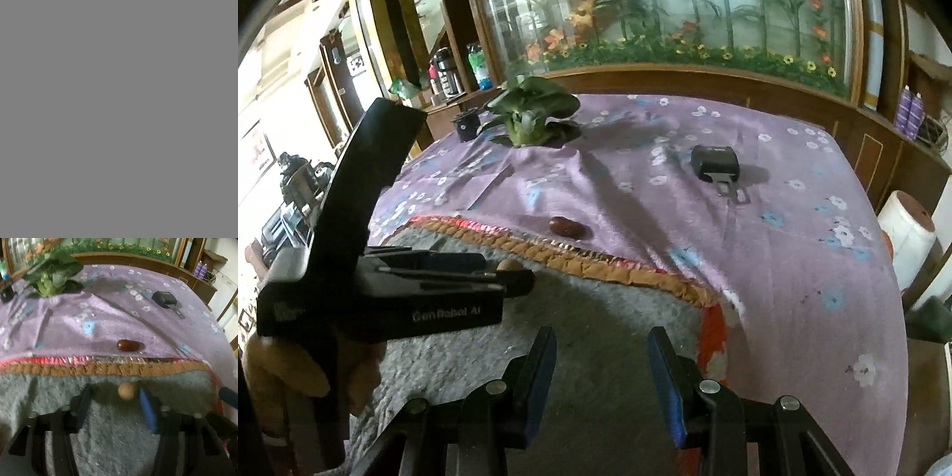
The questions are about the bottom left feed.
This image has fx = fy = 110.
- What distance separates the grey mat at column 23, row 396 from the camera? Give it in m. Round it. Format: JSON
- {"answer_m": 0.10}
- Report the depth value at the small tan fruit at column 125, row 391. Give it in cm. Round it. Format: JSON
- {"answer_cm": 11}
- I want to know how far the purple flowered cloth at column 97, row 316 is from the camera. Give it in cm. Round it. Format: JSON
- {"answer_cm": 17}
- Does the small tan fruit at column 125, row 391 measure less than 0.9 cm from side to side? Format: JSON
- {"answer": false}
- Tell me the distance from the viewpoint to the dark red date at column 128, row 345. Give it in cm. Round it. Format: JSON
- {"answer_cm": 15}
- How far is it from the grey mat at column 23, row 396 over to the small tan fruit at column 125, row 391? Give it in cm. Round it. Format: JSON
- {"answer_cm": 13}
